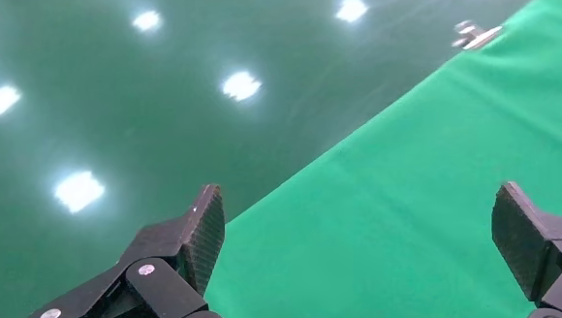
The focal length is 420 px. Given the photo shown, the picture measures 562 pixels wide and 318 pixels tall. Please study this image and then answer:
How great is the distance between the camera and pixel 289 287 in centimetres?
47.3

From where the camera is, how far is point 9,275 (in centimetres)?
52.1

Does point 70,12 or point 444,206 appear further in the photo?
point 70,12

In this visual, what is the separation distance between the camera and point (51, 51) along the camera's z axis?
0.73 m

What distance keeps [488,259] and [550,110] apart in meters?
0.28

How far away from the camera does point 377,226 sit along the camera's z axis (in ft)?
1.66

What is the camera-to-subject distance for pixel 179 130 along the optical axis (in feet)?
2.05

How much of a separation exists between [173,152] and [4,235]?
222mm

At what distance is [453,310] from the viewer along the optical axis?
1.439 ft

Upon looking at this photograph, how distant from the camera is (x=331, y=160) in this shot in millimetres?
564

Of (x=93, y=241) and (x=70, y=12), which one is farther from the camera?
(x=70, y=12)

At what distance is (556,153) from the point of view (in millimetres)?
551

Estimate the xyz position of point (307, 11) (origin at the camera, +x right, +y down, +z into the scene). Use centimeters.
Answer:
(4.9, -26.2, 75.5)

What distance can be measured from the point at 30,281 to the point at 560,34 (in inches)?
34.19

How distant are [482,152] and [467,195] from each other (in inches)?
3.03

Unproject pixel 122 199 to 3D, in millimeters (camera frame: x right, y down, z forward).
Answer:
(-202, 52, 567)

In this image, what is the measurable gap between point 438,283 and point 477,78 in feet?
1.14

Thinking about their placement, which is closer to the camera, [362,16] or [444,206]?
[444,206]

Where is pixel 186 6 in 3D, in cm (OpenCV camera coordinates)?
(-16.4, -27.0, 77.8)

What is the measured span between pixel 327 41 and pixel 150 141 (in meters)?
0.33

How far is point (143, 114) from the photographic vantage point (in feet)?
2.11
